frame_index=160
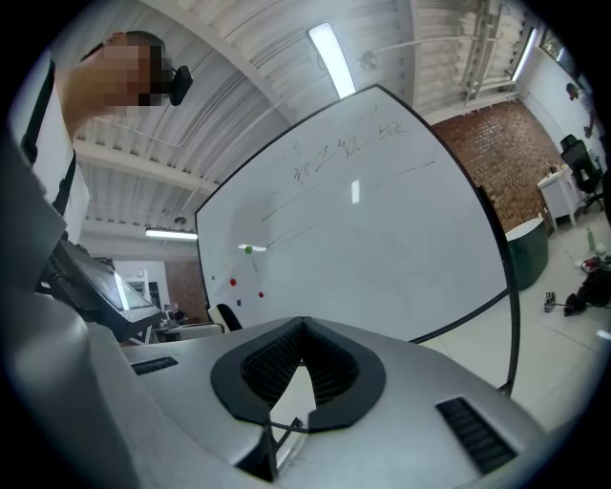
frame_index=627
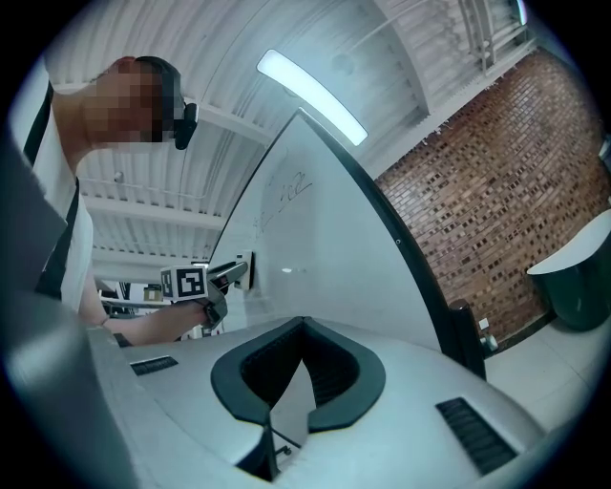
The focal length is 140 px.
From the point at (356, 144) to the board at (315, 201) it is 152.7 cm.
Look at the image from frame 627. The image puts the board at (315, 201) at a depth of 24.7 cm.
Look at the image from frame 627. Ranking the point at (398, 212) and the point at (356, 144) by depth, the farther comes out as the point at (398, 212).
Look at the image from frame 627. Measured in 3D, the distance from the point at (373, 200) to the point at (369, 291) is 11.7 cm.
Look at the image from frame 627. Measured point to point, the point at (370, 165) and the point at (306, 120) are 205.1 cm apart.
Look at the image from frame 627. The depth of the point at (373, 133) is 163.6 cm.
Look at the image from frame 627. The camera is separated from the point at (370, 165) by 190.4 cm.
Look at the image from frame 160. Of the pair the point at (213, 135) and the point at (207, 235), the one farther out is the point at (213, 135).
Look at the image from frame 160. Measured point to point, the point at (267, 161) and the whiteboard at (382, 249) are 57.8 cm apart.
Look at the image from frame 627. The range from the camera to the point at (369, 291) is 16.0 cm.
